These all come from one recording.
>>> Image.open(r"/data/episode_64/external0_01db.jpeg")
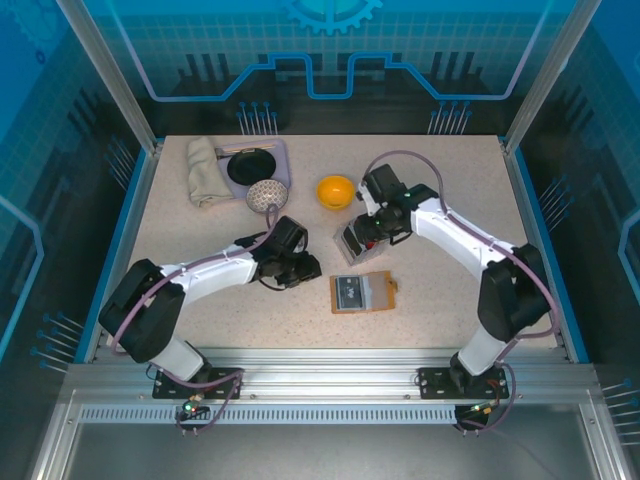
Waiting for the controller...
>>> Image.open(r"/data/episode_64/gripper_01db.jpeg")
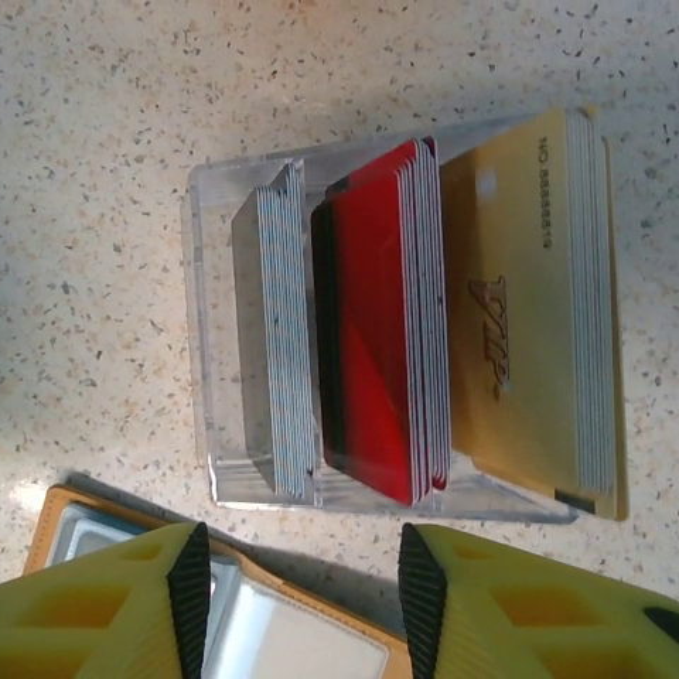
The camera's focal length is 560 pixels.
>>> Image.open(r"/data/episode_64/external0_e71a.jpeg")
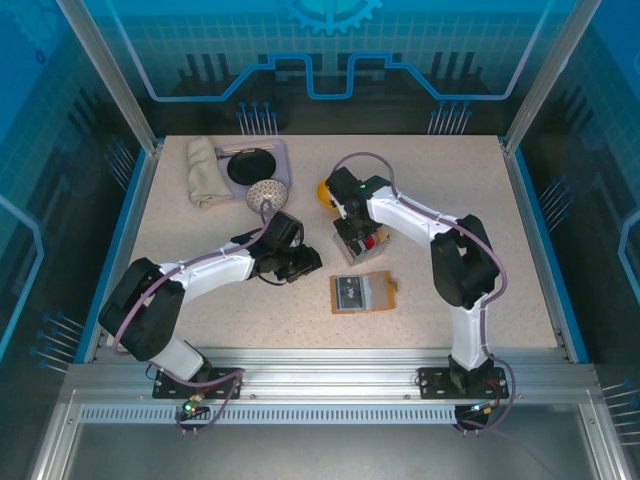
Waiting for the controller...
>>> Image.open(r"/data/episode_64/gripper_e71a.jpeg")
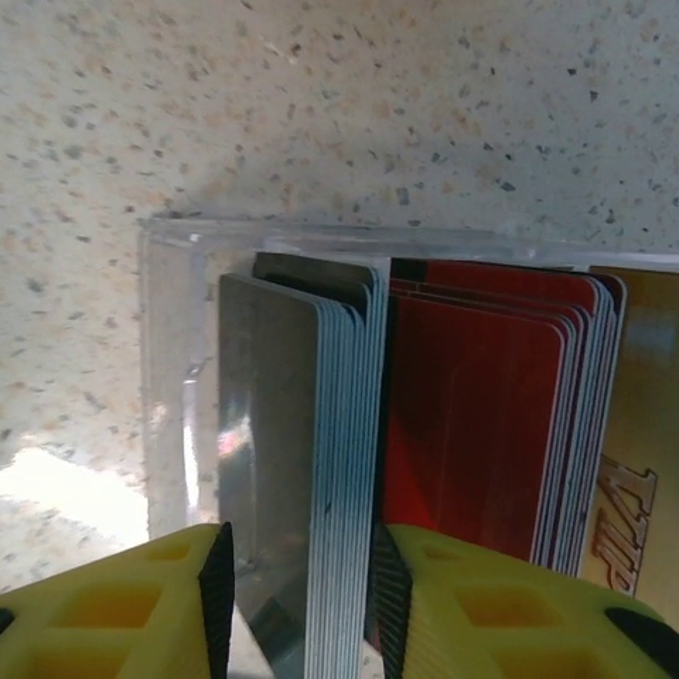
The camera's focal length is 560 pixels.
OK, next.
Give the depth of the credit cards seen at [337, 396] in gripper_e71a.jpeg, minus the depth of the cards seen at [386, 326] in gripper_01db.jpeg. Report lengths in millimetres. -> -50 mm
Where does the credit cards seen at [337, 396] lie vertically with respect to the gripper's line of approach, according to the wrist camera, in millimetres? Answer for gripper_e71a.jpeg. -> up by 22 mm
